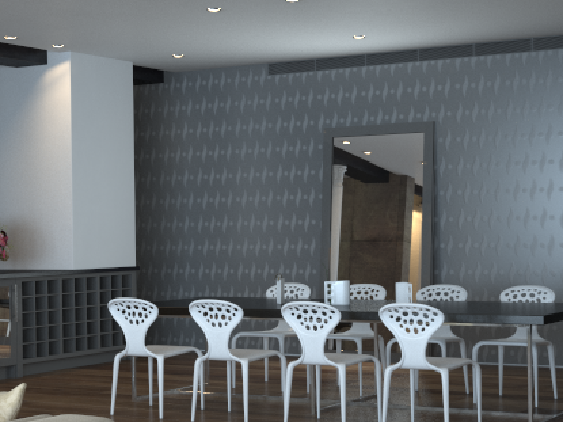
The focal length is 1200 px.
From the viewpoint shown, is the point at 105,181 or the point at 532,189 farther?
the point at 105,181

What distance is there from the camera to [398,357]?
11354 mm

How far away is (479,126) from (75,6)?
4.04m

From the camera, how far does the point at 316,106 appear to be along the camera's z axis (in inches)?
476

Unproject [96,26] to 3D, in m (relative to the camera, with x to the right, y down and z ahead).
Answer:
(-1.53, -1.53, 10.06)

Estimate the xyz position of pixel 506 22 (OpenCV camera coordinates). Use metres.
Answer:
(1.89, -1.58, 10.08)

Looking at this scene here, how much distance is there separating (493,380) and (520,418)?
1990 mm

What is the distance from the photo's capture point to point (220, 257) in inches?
500

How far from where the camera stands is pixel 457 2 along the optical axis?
9.14 metres

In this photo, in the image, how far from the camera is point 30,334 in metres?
11.0

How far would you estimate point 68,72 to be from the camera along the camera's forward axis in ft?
37.5

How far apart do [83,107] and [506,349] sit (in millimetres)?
4595

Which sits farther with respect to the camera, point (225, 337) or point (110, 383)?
point (110, 383)

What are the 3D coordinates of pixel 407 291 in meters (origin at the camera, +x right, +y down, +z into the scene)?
(0.89, 0.56, 8.41)

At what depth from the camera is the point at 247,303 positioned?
913 centimetres

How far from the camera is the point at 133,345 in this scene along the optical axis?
8417 millimetres

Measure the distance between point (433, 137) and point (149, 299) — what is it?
12.4ft

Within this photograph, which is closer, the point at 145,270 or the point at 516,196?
the point at 516,196

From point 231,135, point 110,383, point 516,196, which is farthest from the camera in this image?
point 231,135

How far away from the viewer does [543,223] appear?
10.9m

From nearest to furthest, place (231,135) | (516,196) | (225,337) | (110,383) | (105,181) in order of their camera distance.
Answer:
(225,337) < (110,383) < (516,196) < (105,181) < (231,135)

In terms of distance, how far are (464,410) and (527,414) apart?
1.48ft

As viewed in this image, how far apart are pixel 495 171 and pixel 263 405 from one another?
11.7ft
